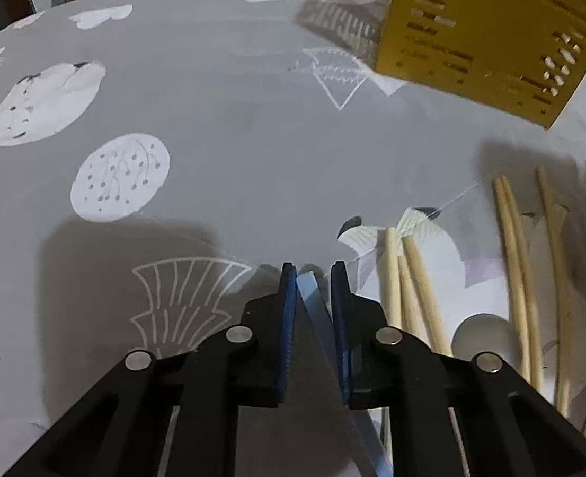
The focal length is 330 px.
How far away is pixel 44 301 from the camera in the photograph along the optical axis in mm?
127

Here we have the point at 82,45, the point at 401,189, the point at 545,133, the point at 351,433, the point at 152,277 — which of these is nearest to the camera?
the point at 351,433

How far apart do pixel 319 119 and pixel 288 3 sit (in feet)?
0.48

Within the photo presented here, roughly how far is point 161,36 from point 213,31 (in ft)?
0.15

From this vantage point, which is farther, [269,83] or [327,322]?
[269,83]

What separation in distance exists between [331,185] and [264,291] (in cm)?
6.2

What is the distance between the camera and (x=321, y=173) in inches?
6.37

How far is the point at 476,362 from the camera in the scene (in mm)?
63

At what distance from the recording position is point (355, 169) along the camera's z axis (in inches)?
6.44

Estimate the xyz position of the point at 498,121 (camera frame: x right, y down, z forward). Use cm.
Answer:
(14.3, -7.7, 18.5)

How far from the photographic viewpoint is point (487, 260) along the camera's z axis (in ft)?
0.47

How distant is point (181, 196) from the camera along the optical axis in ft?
0.51

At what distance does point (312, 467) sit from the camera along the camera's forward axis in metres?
0.10

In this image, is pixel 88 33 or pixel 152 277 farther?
pixel 88 33

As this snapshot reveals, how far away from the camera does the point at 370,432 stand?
0.11 m

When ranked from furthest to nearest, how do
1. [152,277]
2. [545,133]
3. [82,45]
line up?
[82,45] > [545,133] > [152,277]

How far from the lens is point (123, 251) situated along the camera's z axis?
141 mm

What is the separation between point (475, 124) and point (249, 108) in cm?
14.6

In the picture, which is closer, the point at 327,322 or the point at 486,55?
the point at 327,322

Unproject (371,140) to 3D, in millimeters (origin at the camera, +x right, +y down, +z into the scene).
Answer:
(44, -54, 172)

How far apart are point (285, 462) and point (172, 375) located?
6.9 cm

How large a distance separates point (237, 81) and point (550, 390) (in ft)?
0.82

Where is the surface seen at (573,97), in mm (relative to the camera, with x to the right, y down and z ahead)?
(267, -123, 204)
